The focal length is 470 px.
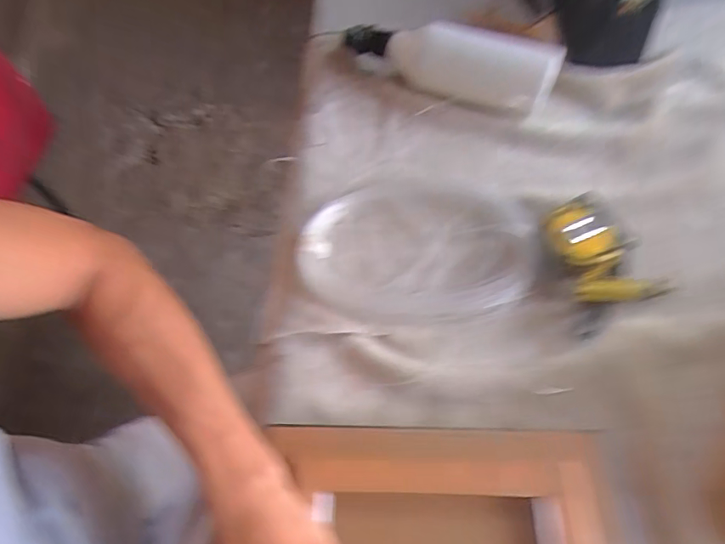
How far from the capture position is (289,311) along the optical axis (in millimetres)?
431

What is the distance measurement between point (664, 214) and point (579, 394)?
21.0cm

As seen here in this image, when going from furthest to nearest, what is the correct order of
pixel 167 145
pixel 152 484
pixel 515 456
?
1. pixel 167 145
2. pixel 152 484
3. pixel 515 456

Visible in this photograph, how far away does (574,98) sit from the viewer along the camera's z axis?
0.525 m

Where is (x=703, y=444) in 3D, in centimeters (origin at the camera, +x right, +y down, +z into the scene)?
(25.4, 12.9, 36.8)

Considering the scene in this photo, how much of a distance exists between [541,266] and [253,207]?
3.734 feet

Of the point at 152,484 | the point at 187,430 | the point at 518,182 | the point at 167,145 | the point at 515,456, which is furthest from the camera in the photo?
the point at 167,145

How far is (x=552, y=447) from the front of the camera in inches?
13.91

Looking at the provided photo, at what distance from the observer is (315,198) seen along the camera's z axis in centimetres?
50.4

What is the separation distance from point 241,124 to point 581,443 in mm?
1485

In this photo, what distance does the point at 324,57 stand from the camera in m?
0.562

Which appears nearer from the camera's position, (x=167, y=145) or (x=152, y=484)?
(x=152, y=484)

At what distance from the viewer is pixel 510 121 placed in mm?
513

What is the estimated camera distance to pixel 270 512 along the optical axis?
0.965ft

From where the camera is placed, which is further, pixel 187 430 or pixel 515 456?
pixel 515 456

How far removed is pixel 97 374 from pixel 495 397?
45.69 inches

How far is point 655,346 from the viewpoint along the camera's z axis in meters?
0.397

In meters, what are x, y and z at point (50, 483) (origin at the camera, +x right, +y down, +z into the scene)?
(-0.233, 0.158, 0.342)

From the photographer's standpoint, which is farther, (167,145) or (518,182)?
(167,145)

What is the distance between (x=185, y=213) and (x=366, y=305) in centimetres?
114.5

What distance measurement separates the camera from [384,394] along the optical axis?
1.261 ft

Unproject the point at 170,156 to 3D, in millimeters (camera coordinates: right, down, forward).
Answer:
(-650, -389, 1566)

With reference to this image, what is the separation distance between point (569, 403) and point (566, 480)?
0.058 m
